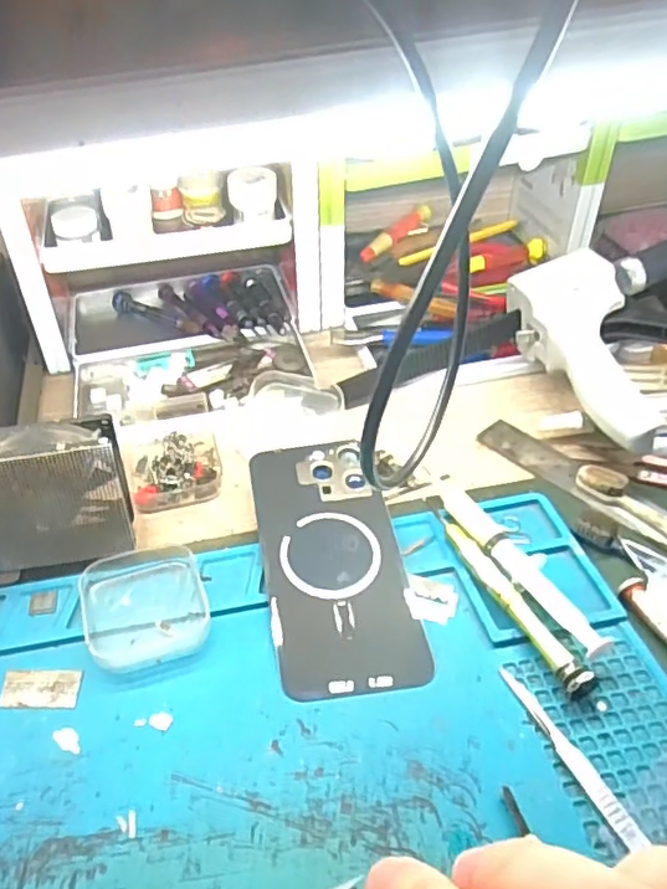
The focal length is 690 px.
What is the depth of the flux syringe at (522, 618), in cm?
34.7
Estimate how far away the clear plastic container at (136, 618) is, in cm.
36.4
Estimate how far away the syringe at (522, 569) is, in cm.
36.5
